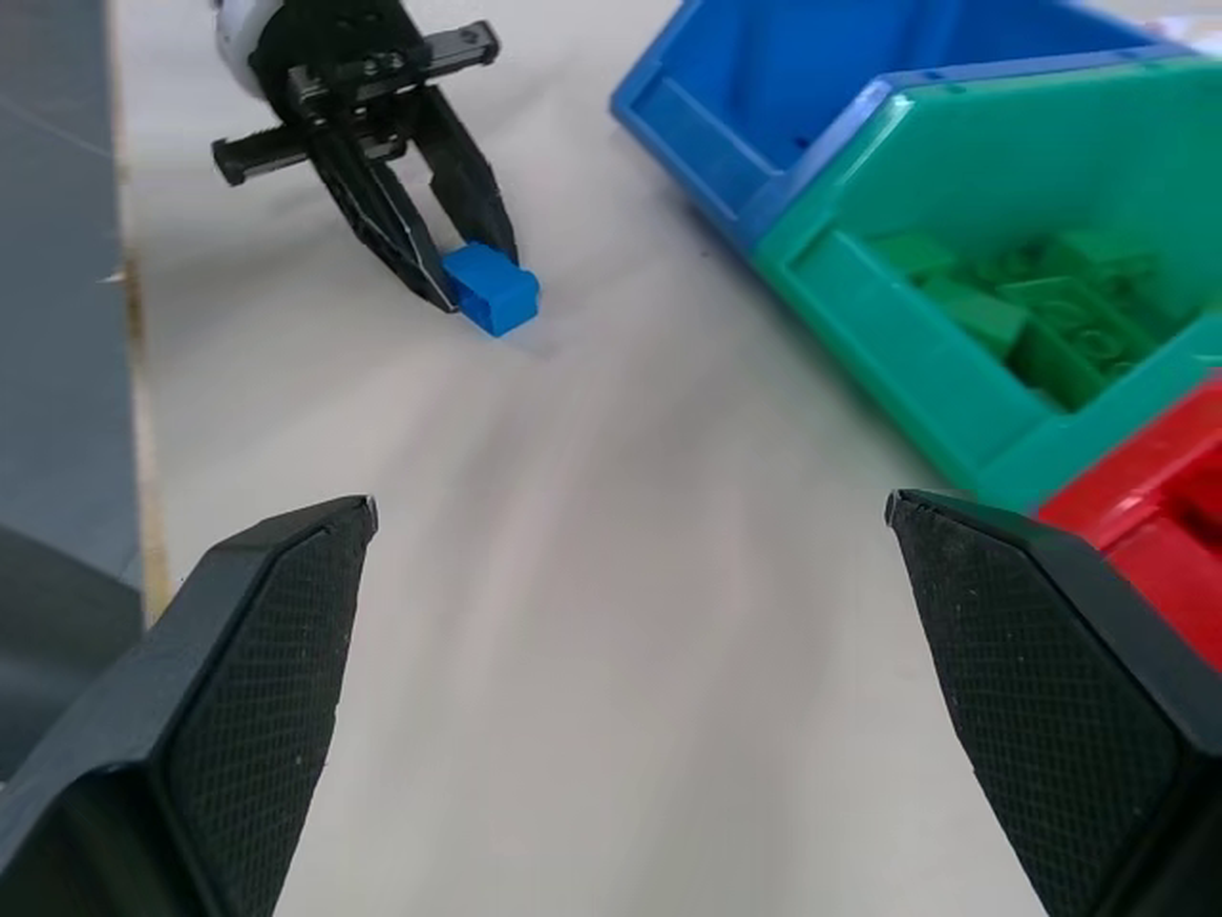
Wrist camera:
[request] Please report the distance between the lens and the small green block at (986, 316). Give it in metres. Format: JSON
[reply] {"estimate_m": 0.226}
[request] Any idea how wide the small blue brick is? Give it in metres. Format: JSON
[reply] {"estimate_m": 0.024}
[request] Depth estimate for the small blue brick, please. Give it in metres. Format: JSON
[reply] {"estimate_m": 0.254}
